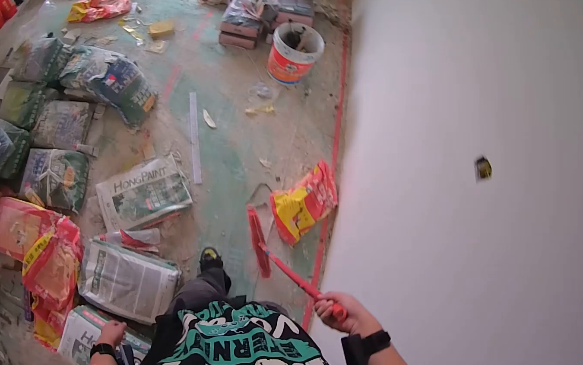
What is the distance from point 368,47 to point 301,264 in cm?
161.4

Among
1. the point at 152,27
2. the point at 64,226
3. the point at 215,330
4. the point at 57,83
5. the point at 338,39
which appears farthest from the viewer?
the point at 338,39

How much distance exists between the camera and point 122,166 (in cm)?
130.9

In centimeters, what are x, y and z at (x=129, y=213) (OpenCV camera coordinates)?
(-81.0, 15.9, 115.0)

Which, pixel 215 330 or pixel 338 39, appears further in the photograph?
pixel 338 39

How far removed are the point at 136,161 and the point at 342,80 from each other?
1645mm

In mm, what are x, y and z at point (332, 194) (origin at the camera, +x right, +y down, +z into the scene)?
(252, 75, 1608)

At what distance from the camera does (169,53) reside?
1.658m

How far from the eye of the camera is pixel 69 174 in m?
1.099

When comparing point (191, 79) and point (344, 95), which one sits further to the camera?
point (344, 95)

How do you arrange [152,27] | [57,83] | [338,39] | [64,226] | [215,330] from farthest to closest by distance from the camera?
1. [338,39]
2. [152,27]
3. [57,83]
4. [64,226]
5. [215,330]

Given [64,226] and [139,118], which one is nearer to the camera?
[64,226]

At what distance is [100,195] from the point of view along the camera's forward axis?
114.2cm

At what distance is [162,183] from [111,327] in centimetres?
91.7

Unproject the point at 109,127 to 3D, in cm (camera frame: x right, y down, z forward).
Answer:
(-113.6, -35.4, 136.1)

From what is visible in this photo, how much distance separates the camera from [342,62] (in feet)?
6.779

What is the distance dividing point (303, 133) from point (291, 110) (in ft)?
0.603

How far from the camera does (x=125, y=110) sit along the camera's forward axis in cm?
127.0

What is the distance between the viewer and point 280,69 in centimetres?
163.7

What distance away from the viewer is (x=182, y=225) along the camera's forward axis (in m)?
1.313

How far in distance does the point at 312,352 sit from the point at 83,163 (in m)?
1.553

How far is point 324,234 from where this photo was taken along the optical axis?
156.8cm

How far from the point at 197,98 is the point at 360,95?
1117mm
